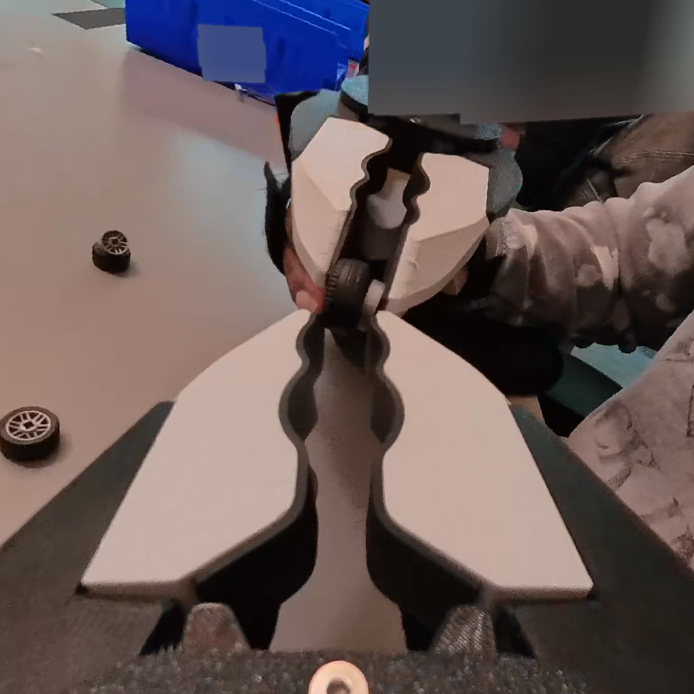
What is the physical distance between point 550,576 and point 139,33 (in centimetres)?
79.3

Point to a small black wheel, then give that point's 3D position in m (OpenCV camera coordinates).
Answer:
(348, 284), at (0.000, -0.017, 0.132)

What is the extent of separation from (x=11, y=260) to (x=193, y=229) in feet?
0.394

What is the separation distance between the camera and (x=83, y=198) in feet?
1.114

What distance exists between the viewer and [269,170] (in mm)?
198

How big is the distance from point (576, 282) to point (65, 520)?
0.371 metres

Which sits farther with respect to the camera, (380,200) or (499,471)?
(380,200)

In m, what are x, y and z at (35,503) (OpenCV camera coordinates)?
(-0.114, 0.057, 0.180)

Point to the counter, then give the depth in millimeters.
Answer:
[90, 161], 382 millimeters

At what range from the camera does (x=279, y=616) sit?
17.9 cm

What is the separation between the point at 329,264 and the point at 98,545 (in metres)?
0.091

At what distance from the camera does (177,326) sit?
27.6 centimetres

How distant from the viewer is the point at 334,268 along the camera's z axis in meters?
0.136

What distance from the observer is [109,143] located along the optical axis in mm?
417

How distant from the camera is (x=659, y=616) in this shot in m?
0.060

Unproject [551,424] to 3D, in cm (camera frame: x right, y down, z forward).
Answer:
(18.4, 6.9, 44.1)

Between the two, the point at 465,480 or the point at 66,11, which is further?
the point at 66,11

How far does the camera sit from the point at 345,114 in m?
0.203
